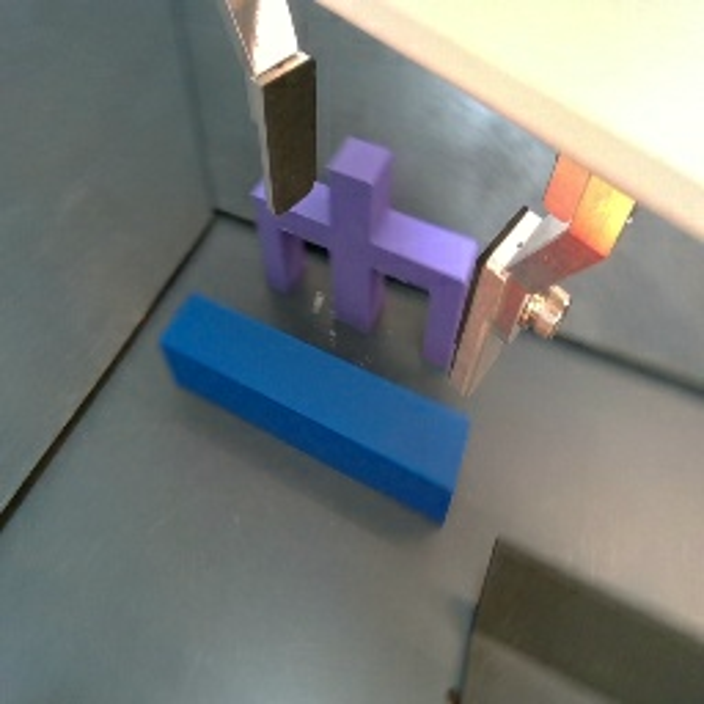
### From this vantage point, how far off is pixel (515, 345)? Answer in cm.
Depth: 32.3 centimetres.

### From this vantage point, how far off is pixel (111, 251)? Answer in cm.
Depth: 32.6 centimetres.

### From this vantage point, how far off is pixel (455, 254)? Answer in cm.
Depth: 27.2 centimetres.

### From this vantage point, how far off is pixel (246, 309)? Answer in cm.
Depth: 34.6 centimetres.

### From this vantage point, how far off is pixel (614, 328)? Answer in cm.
Depth: 30.5 centimetres.

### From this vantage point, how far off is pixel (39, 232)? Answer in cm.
Depth: 29.2 centimetres.

